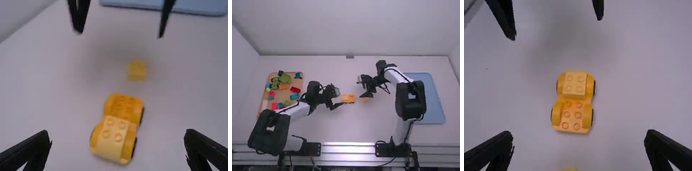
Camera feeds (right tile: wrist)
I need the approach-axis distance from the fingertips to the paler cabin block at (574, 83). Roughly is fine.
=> 11 centimeters
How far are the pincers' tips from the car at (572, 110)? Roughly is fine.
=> 11 centimeters
